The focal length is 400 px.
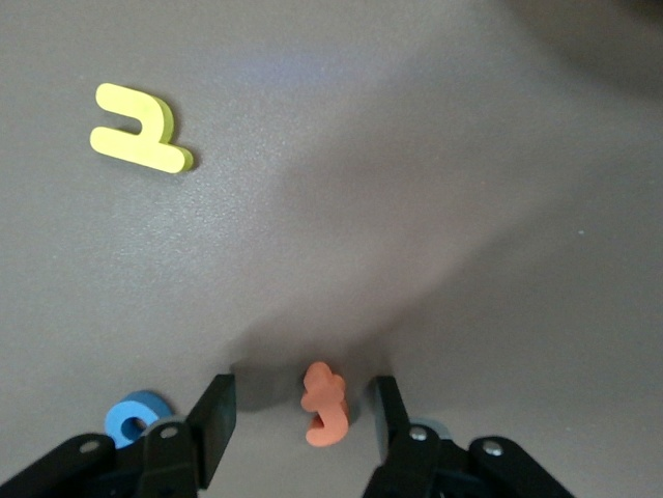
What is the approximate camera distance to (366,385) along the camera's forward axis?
6.06 inches

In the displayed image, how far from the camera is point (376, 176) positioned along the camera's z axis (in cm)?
13.8

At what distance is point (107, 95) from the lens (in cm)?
13.4

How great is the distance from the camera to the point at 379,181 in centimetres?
13.8

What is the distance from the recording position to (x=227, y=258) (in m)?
0.15

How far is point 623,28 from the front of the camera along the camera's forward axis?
0.12 meters

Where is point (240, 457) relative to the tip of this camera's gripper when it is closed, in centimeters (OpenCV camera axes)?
(-2.8, 2.6, 0.1)

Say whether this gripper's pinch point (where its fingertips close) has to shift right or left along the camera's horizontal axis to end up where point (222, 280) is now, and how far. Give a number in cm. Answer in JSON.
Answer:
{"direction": "left", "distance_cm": 3.1}

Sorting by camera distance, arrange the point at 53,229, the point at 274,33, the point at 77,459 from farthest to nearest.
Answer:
the point at 53,229 > the point at 274,33 > the point at 77,459

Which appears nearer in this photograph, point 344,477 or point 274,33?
point 274,33

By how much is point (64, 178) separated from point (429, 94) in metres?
0.14

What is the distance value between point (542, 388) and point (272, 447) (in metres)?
0.11

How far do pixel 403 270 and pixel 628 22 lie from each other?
4.05 inches

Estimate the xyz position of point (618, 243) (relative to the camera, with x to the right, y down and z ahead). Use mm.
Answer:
(97, -2, 135)

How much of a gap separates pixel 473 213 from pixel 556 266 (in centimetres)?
3.5

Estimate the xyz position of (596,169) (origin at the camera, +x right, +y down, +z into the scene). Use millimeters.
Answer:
(87, -27, 131)

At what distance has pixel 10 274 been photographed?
0.16 metres

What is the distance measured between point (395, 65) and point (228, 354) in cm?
12.1

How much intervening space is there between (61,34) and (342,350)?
0.15m

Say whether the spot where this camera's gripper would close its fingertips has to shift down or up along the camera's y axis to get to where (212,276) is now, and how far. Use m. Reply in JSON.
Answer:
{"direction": "up", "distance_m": 0.050}

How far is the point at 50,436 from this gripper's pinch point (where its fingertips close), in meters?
0.11

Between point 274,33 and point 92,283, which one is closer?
point 274,33

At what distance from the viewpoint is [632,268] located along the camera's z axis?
0.448 feet

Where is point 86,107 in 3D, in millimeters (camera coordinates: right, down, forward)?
(-89, -51, 143)

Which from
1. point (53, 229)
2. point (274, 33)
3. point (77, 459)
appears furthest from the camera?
point (53, 229)

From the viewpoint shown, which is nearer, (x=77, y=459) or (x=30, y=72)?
(x=77, y=459)

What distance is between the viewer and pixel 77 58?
140 millimetres
